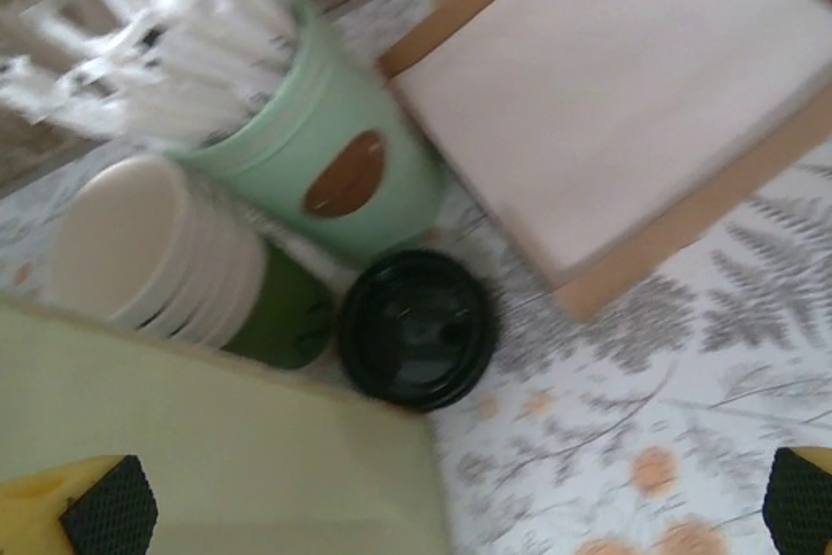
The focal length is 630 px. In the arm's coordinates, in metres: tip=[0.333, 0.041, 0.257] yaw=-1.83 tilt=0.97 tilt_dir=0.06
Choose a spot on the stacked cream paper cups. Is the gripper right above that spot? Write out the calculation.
Stacked cream paper cups: at (136, 242)
Going straight down, the gripper lands at: (673, 529)
Offset right in the image ≈ -0.199 m
Offset up in the image ≈ 0.121 m
Image right, in the arm's axes = (cos(yaw), sin(yaw)) = (cos(-1.83), sin(-1.83)) = (-0.256, -0.967)
Image up, in the arm's axes = (-sin(yaw), cos(yaw)) = (0.967, -0.256)
Move = offset right × image right + offset up × image up = -0.199 × (-0.256, -0.967) + 0.121 × (0.967, -0.256) = (0.168, 0.161) m
Target = tip + move = (0.333, 0.041) + (0.168, 0.161) = (0.501, 0.202) m
Distance to move = √(0.168² + 0.161²) = 0.233 m
Lined up (within 0.02 m)? 0.233 ≥ 0.02, so no
